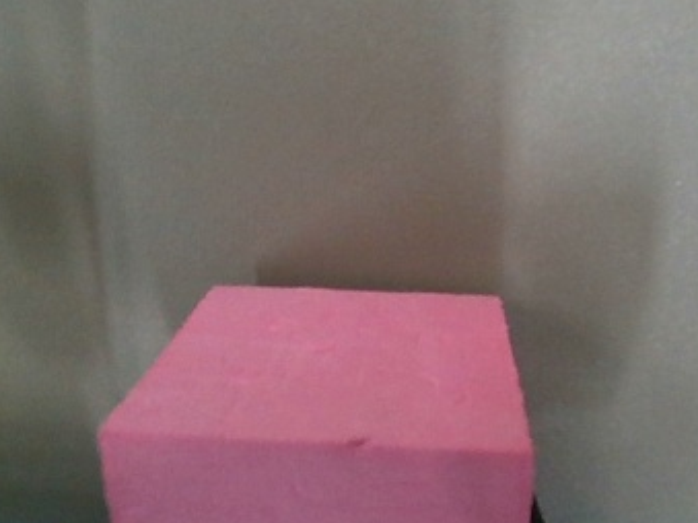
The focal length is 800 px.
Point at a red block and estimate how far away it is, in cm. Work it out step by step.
Position in the image: (318, 458)
Edge pixels: (110, 504), (530, 504)
Apparent size = 530 − 110 = 420 px
Real size ≈ 5.9 cm
Depth = focal length × real size / apparent size = 800 × 5.9 / 420 = 11.2 cm
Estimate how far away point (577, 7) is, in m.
0.146
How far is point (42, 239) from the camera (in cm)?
17.2
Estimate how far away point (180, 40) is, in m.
0.156
